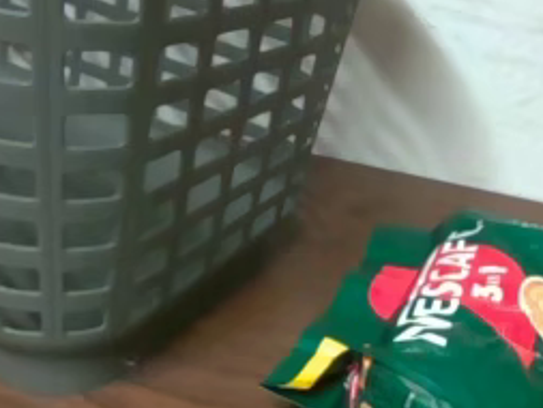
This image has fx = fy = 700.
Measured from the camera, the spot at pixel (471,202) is 592 millimetres away.
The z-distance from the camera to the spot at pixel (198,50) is 272 millimetres.
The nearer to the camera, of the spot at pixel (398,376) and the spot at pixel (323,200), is the spot at pixel (398,376).
